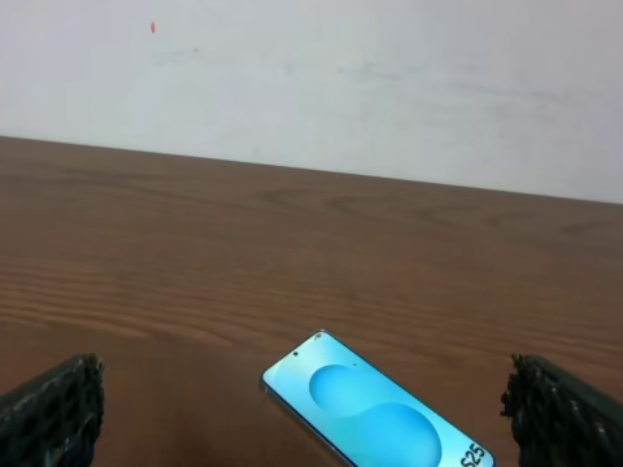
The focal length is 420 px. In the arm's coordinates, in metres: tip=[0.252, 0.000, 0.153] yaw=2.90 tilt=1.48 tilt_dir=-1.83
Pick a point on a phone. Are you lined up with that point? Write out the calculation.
Phone: at (377, 426)
Spot straight below the gripper: below the picture
Offset right in the picture ≈ 0.067 m
Offset up in the picture ≈ 0.099 m
Picture right, in the arm's axes = (cos(yaw), sin(yaw)) = (cos(2.90), sin(2.90)) = (-0.971, 0.239)
Picture up, in the arm's axes = (-sin(yaw), cos(yaw)) = (-0.239, -0.971)
Move = offset right · picture right + offset up · picture up = 0.067 · (-0.971, 0.239) + 0.099 · (-0.239, -0.971) = (-0.089, -0.080) m
Target = tip + move = (0.252, 0.000) + (-0.089, -0.080) = (0.163, -0.080) m
Distance to move = √((-0.089)² + (-0.080)²) = 0.120 m
Lined up (within 0.02 m)? 0.120 ≥ 0.02, so no
